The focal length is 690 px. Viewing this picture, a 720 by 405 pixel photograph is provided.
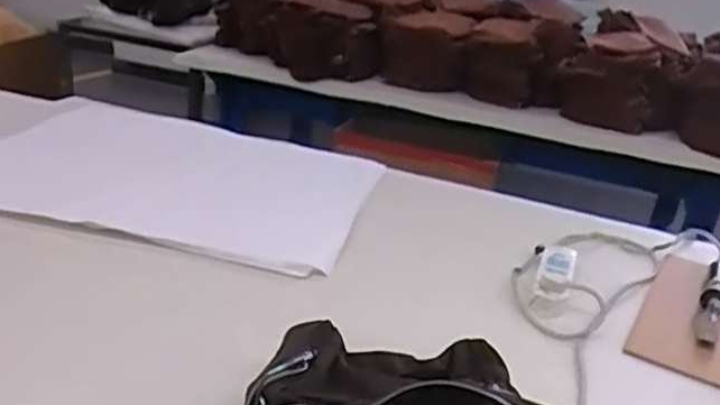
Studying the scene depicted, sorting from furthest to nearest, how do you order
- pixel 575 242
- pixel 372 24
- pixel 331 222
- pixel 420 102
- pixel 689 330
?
pixel 372 24
pixel 420 102
pixel 331 222
pixel 575 242
pixel 689 330

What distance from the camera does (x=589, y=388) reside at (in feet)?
2.873

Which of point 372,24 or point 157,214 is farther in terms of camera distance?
point 372,24

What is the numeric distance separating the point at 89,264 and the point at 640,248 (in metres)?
0.928

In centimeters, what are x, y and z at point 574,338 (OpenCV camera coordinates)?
(29.1, 18.4, 94.7)

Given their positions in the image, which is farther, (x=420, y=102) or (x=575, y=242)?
(x=420, y=102)

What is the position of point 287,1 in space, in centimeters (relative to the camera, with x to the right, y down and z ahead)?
(-25.6, -70.9, 245.4)

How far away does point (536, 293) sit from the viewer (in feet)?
3.256

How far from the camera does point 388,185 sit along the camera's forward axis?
126.9 centimetres

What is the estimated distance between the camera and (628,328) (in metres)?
0.970

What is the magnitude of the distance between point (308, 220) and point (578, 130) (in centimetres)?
133.2

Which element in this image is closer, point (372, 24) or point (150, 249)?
point (150, 249)

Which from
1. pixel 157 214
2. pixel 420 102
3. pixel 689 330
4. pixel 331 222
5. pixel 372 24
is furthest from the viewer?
pixel 372 24

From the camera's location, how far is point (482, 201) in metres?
1.271

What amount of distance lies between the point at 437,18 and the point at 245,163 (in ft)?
5.615

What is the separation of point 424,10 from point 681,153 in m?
1.106

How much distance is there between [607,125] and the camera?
2.486 metres

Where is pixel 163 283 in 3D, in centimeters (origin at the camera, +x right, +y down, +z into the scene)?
(-29.0, 11.9, 101.0)

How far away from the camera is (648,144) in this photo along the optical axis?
95.15 inches

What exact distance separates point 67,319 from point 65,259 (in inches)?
3.52

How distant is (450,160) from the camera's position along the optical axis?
2.237 m

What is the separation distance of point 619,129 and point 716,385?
1.755m

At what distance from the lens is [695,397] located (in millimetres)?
861
